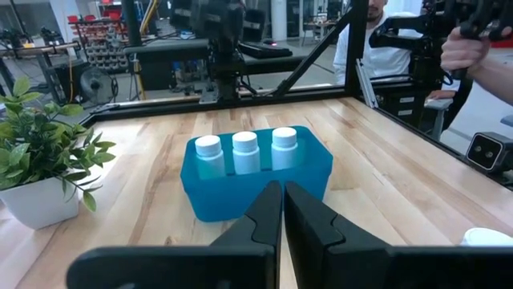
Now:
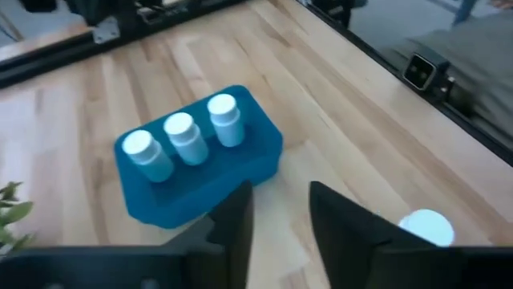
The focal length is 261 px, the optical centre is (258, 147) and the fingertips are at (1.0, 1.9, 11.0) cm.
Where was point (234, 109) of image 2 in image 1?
[294, 138]
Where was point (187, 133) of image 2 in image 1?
[250, 143]
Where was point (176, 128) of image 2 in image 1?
[243, 138]
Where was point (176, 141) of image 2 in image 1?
[237, 150]
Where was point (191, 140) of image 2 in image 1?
[250, 152]
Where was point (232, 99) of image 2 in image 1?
[295, 131]
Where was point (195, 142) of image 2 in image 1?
[253, 156]
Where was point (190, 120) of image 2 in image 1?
[255, 136]
